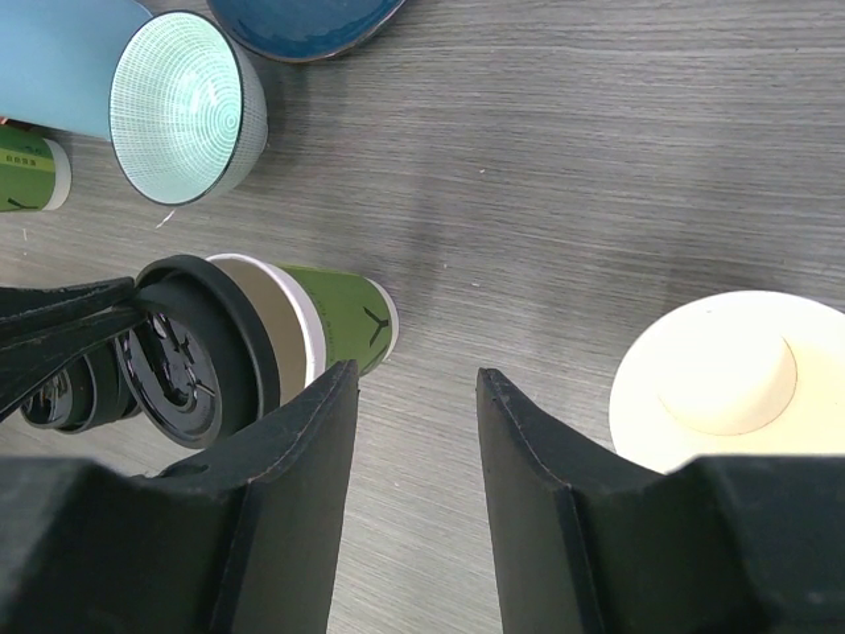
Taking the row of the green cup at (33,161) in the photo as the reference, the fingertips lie below it.
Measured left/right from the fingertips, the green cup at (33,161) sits 31 cm to the left.
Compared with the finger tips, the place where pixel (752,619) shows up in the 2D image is lower.
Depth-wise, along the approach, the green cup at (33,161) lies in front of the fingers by 27 cm.
